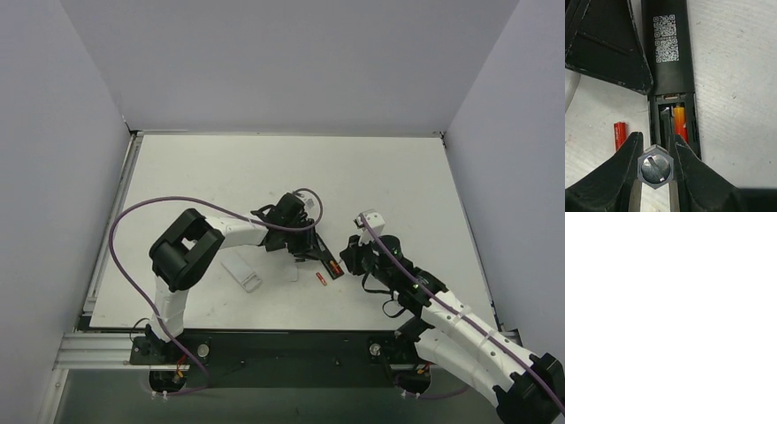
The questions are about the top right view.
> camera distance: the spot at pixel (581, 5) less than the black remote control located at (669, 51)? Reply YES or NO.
YES.
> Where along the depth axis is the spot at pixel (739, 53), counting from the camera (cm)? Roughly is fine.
~25 centimeters.
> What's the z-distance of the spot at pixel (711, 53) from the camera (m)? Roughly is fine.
~0.26 meters.
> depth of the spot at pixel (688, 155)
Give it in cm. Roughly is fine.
~11 centimeters.
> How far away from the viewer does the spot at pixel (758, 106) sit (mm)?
~244 millimeters.
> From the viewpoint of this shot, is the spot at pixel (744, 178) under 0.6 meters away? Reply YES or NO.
YES.
